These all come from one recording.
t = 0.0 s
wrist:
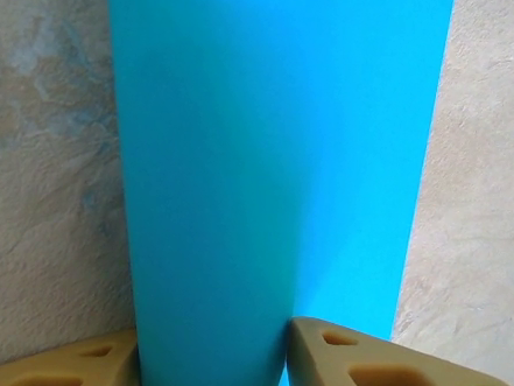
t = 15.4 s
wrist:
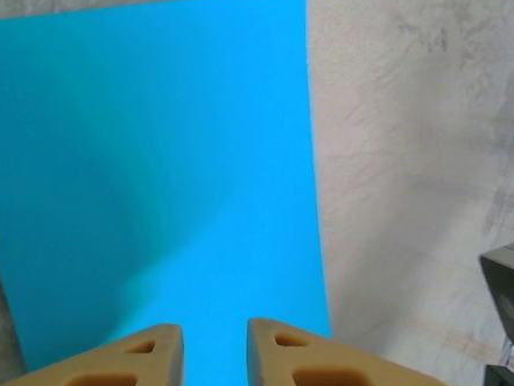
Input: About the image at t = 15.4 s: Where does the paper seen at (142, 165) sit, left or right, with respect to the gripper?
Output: left
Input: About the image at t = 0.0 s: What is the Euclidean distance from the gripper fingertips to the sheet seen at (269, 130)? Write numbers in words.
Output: two inches
